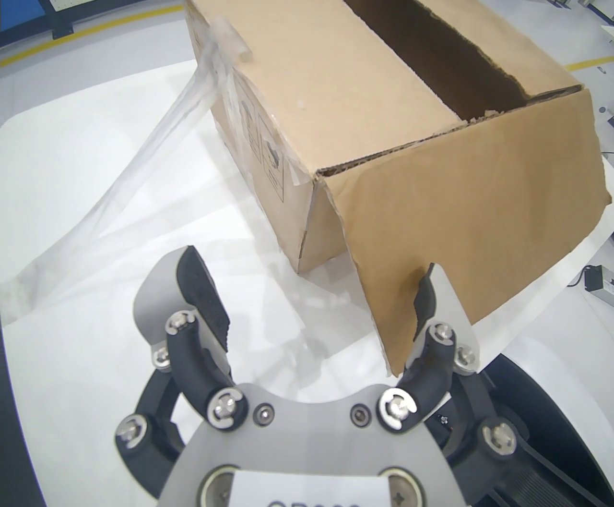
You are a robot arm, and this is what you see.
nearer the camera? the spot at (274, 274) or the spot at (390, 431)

The spot at (390, 431).

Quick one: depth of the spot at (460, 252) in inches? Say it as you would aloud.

Five inches.

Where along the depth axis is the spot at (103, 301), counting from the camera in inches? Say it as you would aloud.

Nine inches.

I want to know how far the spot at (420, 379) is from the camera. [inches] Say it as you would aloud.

Three inches.

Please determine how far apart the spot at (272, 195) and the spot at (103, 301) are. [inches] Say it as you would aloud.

Eight inches.

